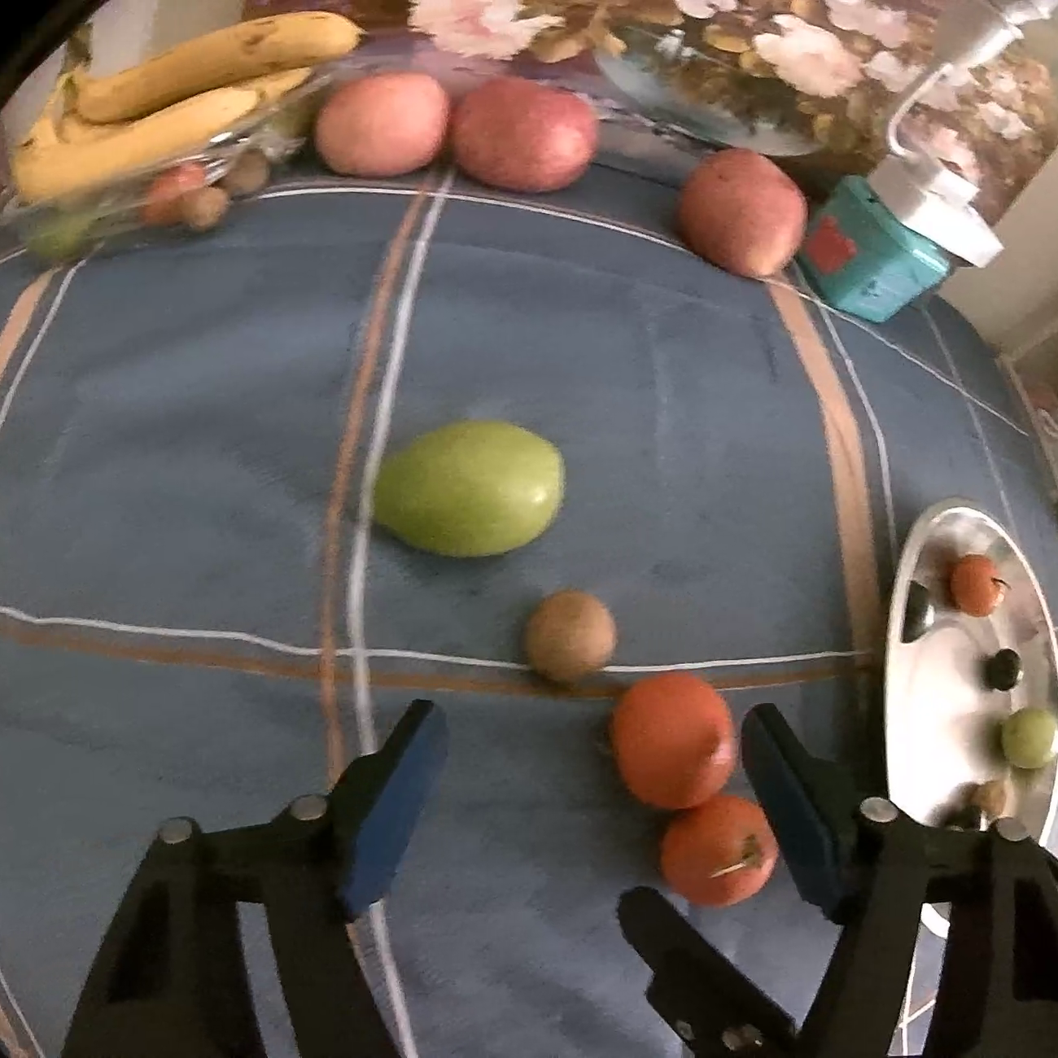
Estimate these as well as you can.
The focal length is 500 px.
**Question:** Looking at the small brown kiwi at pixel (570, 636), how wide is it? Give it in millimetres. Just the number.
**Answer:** 26

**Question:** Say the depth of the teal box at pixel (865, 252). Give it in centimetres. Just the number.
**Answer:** 23.4

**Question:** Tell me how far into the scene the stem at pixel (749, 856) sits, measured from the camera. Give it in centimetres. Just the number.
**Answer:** 11.9

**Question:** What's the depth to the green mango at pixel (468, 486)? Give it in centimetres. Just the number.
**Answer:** 12.2

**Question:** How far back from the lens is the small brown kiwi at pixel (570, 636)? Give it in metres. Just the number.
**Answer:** 0.132

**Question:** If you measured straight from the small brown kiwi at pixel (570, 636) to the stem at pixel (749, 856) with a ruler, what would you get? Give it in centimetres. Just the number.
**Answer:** 8.1

